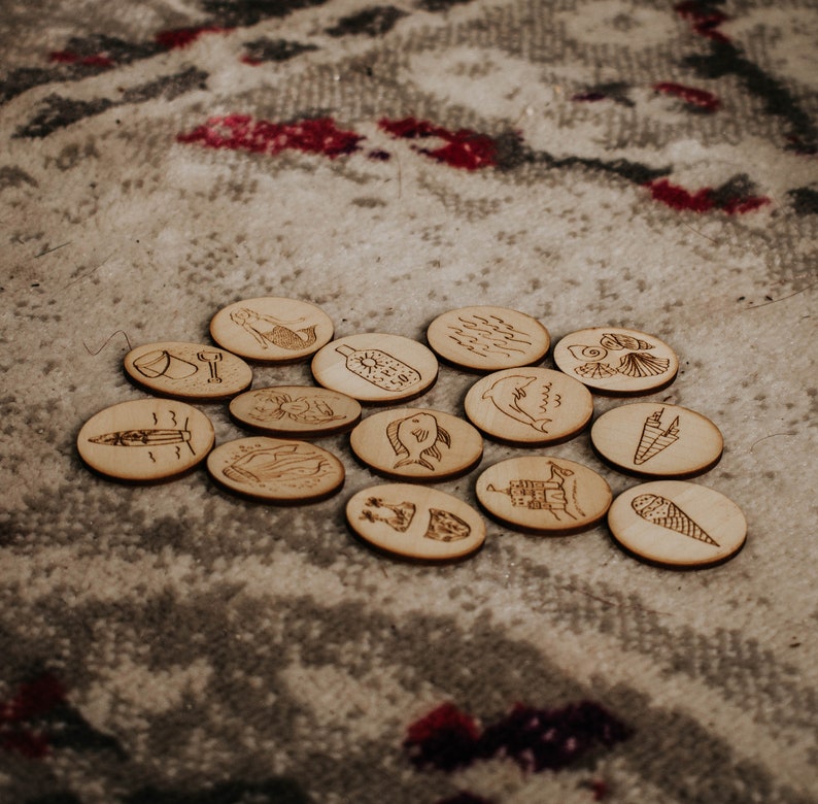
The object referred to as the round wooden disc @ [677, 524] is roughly 1.6 inches long.
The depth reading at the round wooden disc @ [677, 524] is 16.4 inches.
